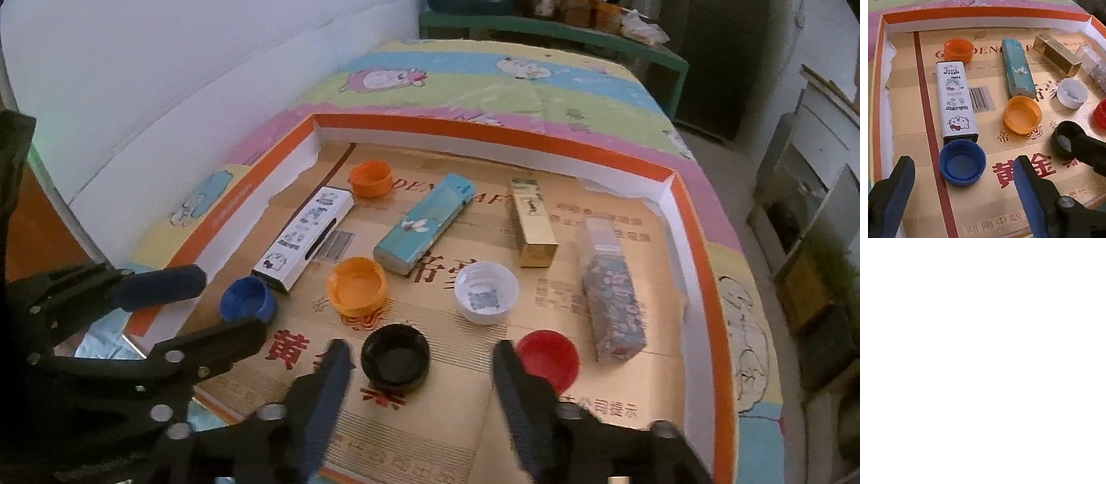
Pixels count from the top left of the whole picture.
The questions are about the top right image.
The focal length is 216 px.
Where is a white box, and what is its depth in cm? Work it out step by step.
Position in the image: (956, 98)
Opposite edges: (939, 104), (971, 100)
Span in the image = sqrt((971 - 939)^2 + (104 - 100)^2) = 32 px
True span: about 2.5 cm
Depth = focal length * true span / span in the image = 216 * 2.5 / 32 = 16.9 cm
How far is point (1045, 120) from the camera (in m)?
0.175
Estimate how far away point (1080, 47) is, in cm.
22.1
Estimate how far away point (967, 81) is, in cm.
19.5
